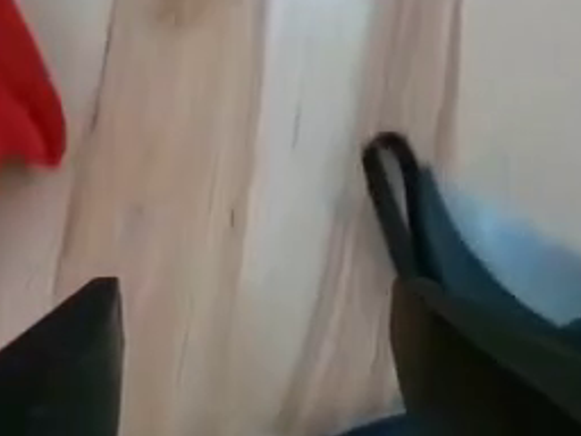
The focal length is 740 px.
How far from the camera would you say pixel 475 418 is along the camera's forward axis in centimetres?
8.4

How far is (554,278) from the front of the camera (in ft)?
0.487

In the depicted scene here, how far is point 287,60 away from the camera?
171 millimetres

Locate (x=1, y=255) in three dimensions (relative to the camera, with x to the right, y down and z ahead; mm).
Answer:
(-68, 9, 166)

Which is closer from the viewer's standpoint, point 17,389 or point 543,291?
point 17,389

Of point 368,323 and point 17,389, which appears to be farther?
point 368,323

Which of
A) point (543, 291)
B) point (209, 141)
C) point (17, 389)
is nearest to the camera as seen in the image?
point (17, 389)

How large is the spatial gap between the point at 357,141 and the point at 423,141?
0.014 metres

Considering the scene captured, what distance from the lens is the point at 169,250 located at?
162 millimetres

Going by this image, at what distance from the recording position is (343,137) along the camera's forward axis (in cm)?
16.4

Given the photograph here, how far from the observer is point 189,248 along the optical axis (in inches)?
6.38

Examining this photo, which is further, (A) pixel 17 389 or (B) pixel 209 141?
(B) pixel 209 141

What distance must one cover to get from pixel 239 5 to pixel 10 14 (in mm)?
55

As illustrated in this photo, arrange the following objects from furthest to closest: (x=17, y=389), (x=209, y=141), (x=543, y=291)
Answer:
(x=209, y=141), (x=543, y=291), (x=17, y=389)

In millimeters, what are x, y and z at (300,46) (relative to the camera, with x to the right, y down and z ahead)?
(2, -40, 171)

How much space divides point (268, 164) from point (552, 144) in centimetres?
5.9

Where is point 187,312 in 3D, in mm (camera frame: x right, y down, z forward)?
(-23, 20, 159)

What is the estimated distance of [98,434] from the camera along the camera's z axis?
0.283 feet

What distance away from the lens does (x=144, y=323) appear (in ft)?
0.522

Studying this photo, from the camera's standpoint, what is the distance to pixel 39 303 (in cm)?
16.3

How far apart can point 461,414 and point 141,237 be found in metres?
0.095

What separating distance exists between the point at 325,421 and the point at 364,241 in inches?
1.47

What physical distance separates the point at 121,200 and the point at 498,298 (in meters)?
0.083
